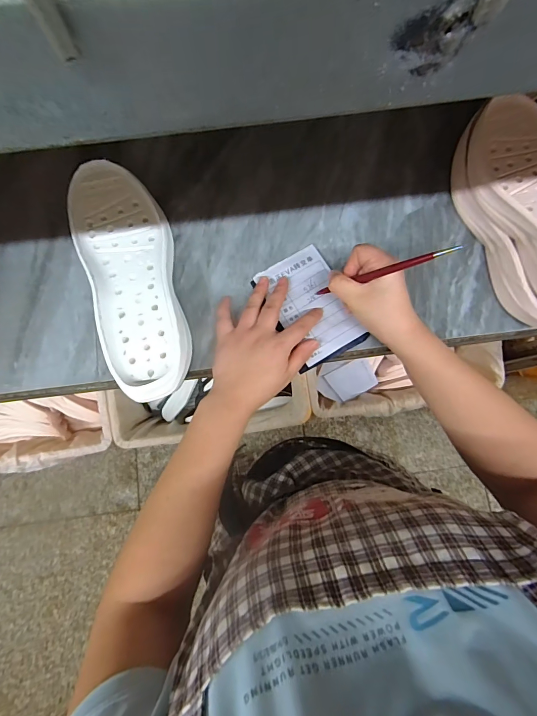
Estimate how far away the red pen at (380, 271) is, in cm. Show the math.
Edge pixels: (316, 294), (462, 246)
Physical size across the line of sight ≈ 15.5 cm
Apparent size = sqrt((462 - 316)^2 + (294 - 246)^2) = 154 px
Focal length ≈ 360 px
Distance from the camera = focal length * physical size / apparent size = 360 * 15.5 / 154 = 36.2 cm
